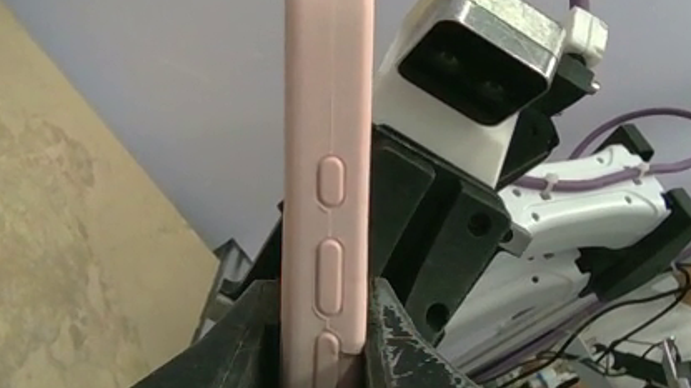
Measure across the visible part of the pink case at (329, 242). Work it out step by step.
True size ≈ 1.2 cm
Edges: (283, 241), (366, 243)
Size in pixels = √((366 - 283)² + (243 - 241)²) = 83 px
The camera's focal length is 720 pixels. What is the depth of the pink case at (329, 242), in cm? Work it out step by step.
Distance from the camera = focal length × true size / size in pixels = 720 × 1.2 / 83 = 10.4 cm
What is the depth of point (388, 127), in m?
0.25
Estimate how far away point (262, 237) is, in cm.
84.2
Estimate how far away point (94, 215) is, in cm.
63.9
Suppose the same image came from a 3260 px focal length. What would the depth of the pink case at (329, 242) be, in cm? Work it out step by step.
Distance from the camera = focal length × true size / size in pixels = 3260 × 1.2 / 83 = 47.1 cm
